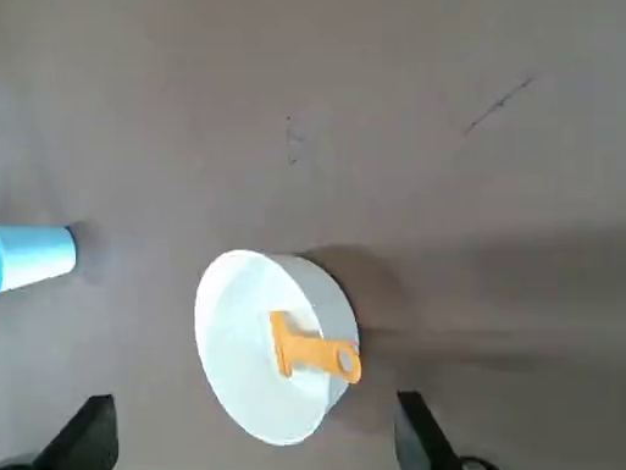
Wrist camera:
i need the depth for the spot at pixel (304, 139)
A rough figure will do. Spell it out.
Thirty centimetres.
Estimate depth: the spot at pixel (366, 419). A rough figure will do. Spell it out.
Thirty centimetres.
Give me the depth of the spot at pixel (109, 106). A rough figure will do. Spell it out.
Forty-six centimetres.
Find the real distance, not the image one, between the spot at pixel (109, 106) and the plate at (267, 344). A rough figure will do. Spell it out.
Thirty centimetres.
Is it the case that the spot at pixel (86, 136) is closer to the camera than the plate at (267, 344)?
No.
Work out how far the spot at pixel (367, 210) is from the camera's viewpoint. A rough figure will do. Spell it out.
Twenty-eight centimetres.
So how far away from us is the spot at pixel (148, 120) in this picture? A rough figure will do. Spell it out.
Forty-one centimetres.
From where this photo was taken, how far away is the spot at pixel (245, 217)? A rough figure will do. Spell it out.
Thirty-five centimetres.
